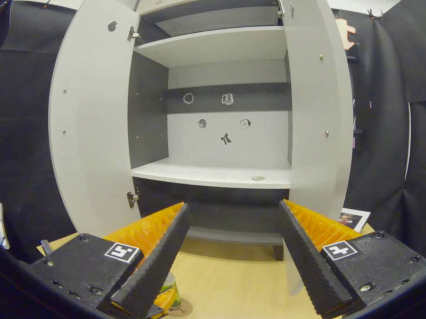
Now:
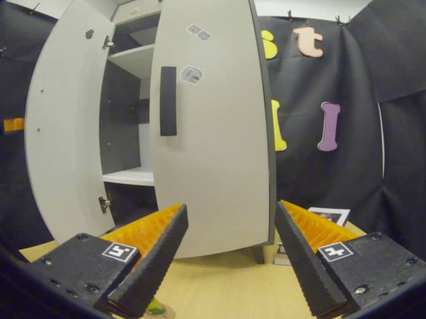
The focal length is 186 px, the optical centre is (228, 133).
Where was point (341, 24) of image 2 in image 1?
[374, 17]
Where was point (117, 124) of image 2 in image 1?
[145, 115]
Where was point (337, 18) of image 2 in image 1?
[369, 12]
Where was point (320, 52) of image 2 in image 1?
[353, 45]
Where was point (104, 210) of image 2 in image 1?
[132, 205]
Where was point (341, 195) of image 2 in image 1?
[362, 196]
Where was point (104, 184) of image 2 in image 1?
[133, 179]
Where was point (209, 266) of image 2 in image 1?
[229, 261]
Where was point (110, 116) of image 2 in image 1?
[138, 109]
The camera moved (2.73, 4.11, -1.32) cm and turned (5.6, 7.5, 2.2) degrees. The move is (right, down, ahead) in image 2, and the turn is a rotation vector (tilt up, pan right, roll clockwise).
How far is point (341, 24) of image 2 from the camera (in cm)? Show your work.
Same point in image 1: (374, 17)
Lens distortion: too large to triangulate
Depth by eye: about 85.2 cm
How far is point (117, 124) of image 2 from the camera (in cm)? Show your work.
Same point in image 1: (145, 115)
Lens distortion: too large to triangulate
Depth by eye: about 59.5 cm
